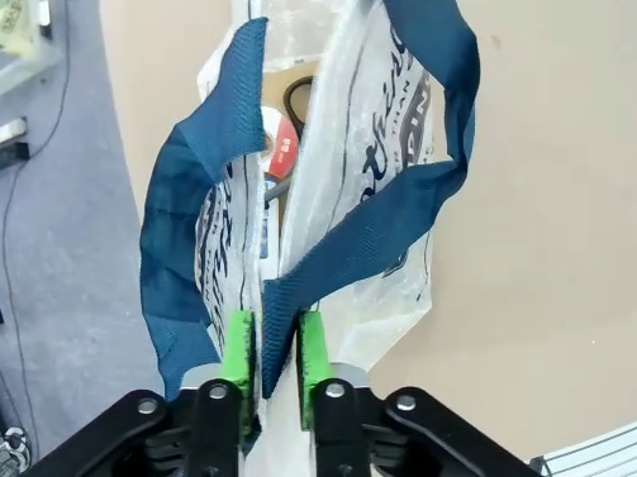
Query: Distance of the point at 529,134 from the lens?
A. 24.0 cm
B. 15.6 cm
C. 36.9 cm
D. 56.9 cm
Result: C.
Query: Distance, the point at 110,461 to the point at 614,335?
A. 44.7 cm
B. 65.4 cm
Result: A.
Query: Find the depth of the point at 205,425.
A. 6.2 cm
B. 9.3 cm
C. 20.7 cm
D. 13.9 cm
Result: B.
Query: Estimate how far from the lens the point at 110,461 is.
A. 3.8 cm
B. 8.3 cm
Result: B.
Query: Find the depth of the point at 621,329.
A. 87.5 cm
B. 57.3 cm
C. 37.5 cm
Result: C.
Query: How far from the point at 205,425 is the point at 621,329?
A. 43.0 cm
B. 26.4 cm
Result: A.
